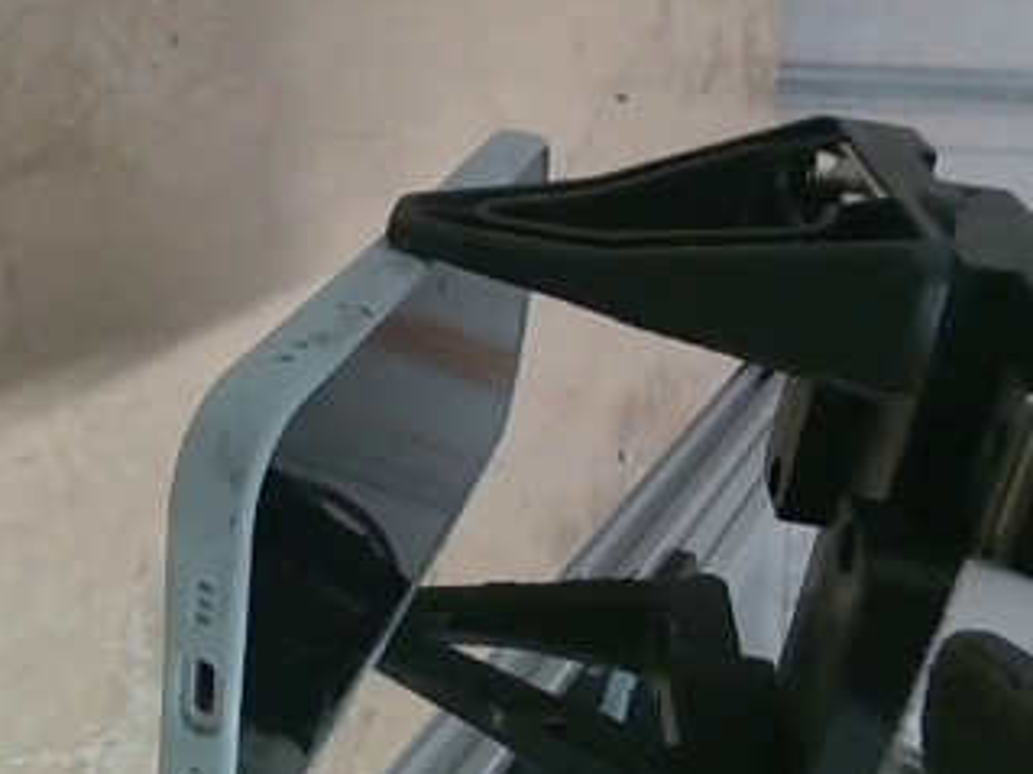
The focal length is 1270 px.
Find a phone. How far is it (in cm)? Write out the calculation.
Pixel: (335, 455)
Endpoints: (159, 764), (439, 267)
Apparent size = sqrt((439 - 159)**2 + (764 - 267)**2) = 570 px
Real size ~ 8.0 cm
Distance from the camera = focal length * real size / apparent size = 1270 * 8.0 / 570 = 17.8 cm
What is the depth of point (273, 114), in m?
0.295
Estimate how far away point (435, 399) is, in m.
0.210
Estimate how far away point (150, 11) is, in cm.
25.6
